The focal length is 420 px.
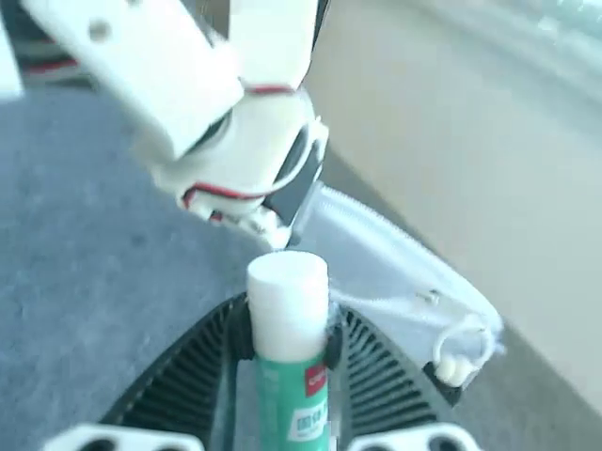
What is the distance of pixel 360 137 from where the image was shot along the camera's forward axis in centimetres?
64.7

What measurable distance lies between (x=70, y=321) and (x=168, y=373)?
0.832 ft

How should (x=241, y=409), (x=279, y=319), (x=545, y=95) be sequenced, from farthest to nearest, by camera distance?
1. (x=545, y=95)
2. (x=241, y=409)
3. (x=279, y=319)

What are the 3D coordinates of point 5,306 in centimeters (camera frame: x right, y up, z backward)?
(-21.1, -5.5, -29.1)

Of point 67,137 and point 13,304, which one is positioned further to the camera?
point 67,137

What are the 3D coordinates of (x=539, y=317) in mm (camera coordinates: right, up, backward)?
(253, -101, -473)

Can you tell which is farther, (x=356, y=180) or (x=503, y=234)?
(x=356, y=180)

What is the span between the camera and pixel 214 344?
101 mm

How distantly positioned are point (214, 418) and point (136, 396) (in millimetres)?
16

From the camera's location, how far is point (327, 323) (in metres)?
0.115

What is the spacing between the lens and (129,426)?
0.249 ft

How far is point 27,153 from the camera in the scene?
0.418 metres

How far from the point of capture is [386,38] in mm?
581

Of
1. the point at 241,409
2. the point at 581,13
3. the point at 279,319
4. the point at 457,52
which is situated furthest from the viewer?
the point at 457,52

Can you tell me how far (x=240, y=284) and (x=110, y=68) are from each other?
306 millimetres

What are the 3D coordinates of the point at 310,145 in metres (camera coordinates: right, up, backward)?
(0.000, 0.029, -0.151)

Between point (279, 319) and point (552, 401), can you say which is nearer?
point (279, 319)

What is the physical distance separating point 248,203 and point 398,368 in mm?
73

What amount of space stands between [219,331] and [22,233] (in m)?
0.317

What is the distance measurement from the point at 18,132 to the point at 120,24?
44.2cm

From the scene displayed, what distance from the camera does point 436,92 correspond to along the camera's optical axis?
0.533 metres

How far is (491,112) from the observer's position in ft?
1.580

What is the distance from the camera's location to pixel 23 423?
241 millimetres
